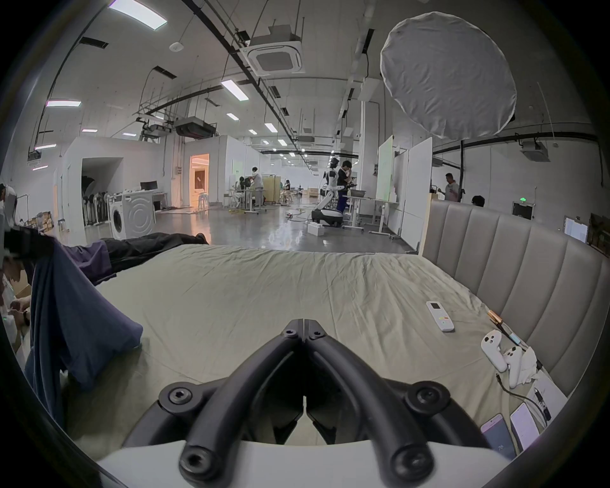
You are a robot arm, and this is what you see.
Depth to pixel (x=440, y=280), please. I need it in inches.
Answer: around 25.4 in
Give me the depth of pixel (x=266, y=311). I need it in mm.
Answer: around 471 mm
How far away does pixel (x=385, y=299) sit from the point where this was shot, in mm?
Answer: around 546 mm
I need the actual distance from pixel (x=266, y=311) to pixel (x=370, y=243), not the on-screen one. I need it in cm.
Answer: around 281.9 cm
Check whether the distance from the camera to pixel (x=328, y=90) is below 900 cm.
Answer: yes
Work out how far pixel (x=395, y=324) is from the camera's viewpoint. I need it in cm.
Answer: around 42.3 cm
